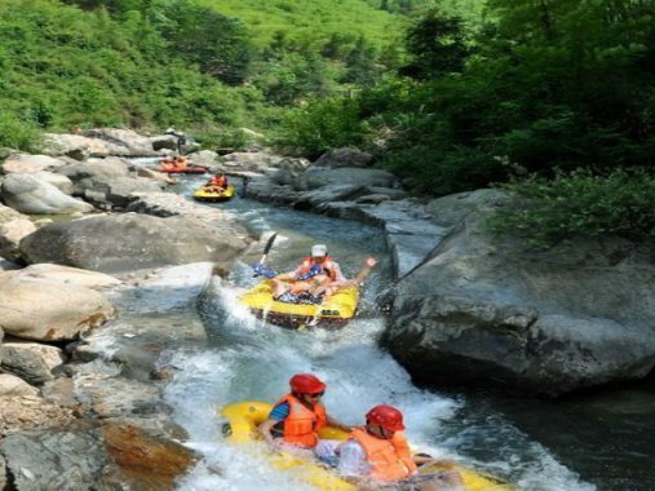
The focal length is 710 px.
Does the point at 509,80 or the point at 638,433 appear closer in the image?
the point at 638,433

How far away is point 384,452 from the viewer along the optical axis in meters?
4.66

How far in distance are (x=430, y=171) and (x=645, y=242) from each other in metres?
7.03

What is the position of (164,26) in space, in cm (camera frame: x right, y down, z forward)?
(-1152, -1550, 5006)

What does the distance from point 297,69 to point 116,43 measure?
39.7 ft

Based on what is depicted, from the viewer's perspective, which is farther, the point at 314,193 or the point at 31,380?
the point at 314,193

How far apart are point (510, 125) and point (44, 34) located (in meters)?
37.0

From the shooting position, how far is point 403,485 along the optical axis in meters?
4.57

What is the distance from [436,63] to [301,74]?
26.8m

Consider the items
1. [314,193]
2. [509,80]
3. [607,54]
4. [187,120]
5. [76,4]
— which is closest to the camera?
[607,54]

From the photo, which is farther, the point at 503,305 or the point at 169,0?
the point at 169,0

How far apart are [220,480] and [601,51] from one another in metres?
8.57

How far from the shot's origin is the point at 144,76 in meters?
41.3

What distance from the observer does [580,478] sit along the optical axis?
16.4ft

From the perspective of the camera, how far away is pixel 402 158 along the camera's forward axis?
16.2 m

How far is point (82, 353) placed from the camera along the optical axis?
6.33 m

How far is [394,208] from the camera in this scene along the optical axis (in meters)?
13.4

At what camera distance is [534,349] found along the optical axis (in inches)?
250

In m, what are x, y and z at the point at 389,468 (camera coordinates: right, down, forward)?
(0.40, 1.44, 4.61)

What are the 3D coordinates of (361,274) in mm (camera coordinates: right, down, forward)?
(426, 371, 9117)

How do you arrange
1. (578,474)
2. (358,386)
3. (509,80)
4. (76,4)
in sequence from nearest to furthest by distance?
1. (578,474)
2. (358,386)
3. (509,80)
4. (76,4)

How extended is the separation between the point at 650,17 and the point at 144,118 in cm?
3003

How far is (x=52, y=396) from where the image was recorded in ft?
17.9
